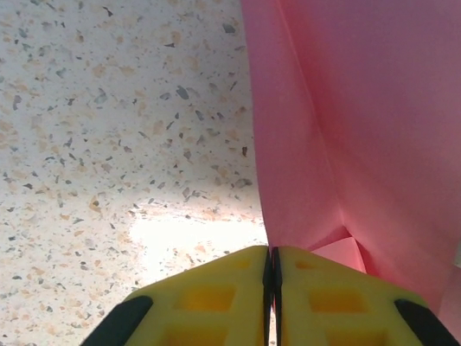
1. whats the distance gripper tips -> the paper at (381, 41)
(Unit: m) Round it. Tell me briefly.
Distance from the fingertips to the paper at (381, 41): 0.08 m.
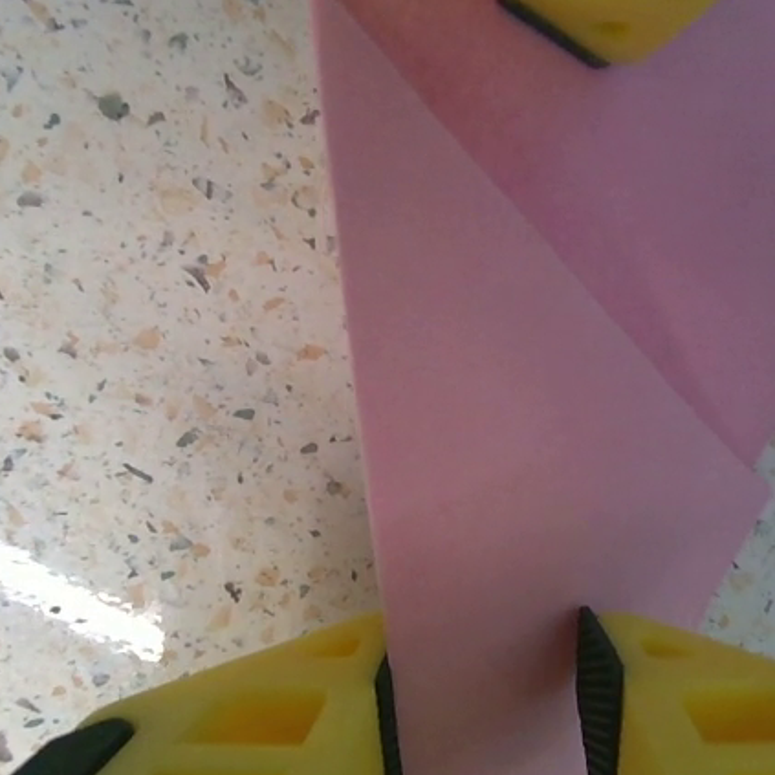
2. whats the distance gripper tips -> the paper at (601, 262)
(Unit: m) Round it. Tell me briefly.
Distance from the fingertips to the paper at (601, 262): 0.06 m.
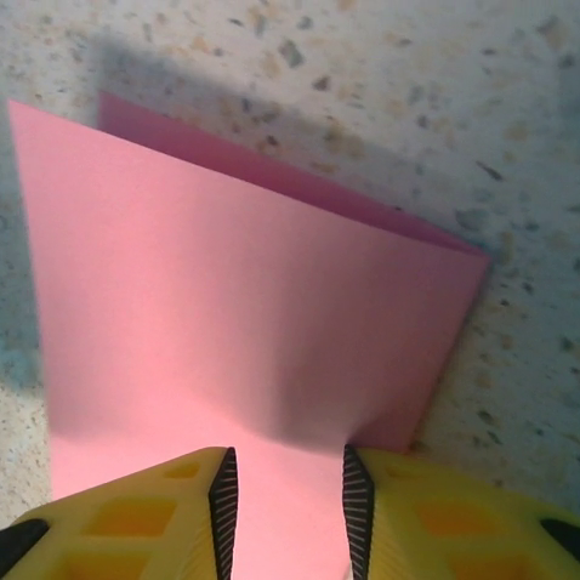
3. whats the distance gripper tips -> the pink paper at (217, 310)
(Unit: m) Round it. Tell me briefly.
Distance from the fingertips to the pink paper: 0.04 m.
